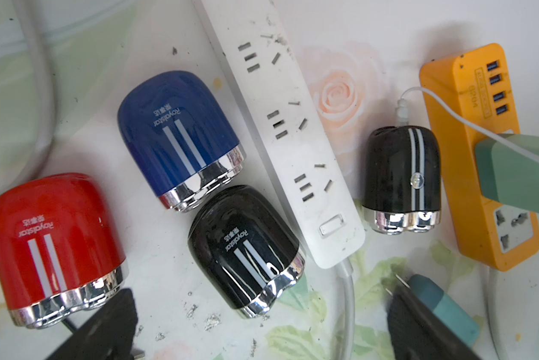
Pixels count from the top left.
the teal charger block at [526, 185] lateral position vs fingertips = Right: 16.2 cm
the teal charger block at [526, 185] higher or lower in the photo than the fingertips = Higher
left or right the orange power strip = Right
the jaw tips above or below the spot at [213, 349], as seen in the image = Above
